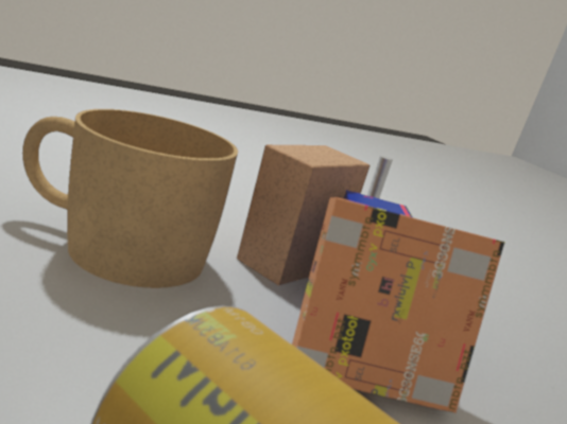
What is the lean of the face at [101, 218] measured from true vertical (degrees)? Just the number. 3
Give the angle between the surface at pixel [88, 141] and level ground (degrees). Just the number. 90
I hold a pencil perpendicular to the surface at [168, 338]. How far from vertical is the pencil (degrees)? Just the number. 27
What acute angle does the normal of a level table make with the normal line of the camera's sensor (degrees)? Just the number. 72
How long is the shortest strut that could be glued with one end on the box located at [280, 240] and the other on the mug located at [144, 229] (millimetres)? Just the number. 22
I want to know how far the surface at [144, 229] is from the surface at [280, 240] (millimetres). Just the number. 97
